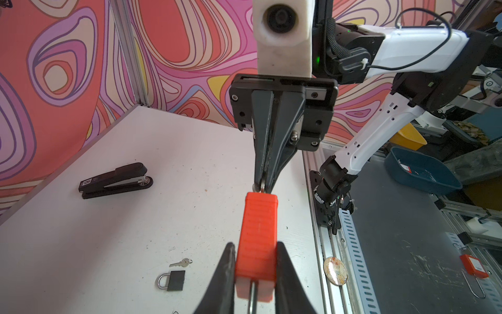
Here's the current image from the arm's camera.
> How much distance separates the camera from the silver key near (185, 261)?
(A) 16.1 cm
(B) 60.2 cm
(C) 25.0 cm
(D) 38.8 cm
D
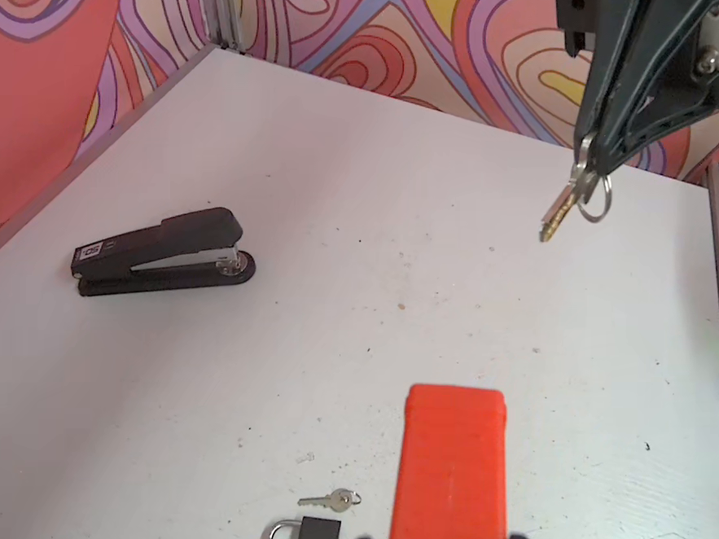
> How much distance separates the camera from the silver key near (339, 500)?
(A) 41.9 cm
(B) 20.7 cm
A
